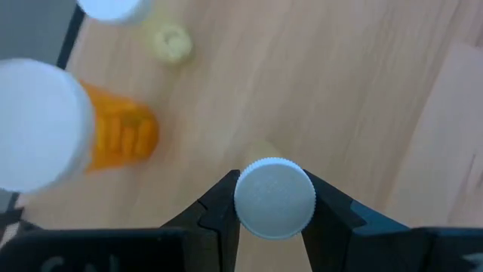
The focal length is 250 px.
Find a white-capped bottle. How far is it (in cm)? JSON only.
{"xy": [275, 198], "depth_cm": 7.8}
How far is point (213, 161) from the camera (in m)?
0.143
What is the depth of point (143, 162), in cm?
14.6
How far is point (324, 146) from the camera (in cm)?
13.9
